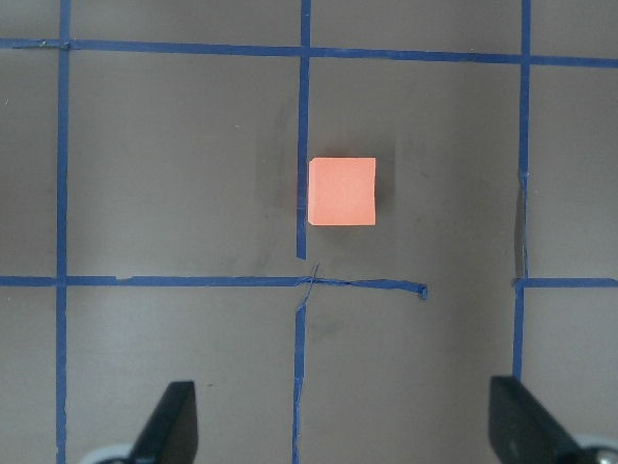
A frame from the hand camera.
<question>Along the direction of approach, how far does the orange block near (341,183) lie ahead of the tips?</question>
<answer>295 millimeters more.</answer>
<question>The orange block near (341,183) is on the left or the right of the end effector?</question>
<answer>That's right.</answer>
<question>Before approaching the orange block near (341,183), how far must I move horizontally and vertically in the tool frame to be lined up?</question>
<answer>You'd move 20 millimeters right and 58 millimeters up.</answer>
